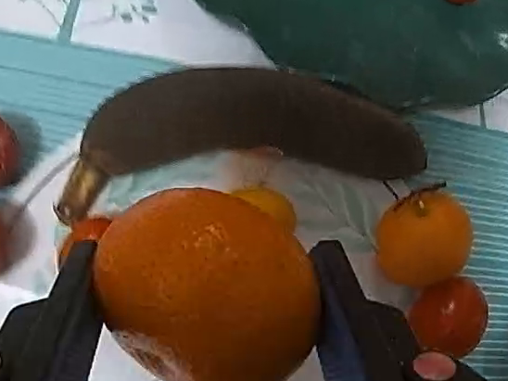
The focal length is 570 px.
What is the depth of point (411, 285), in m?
0.206
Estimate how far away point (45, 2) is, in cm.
26.0
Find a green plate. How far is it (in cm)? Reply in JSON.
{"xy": [363, 18], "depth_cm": 27.1}
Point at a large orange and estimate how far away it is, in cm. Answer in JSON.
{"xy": [203, 285], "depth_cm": 9.2}
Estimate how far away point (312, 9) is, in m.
0.268
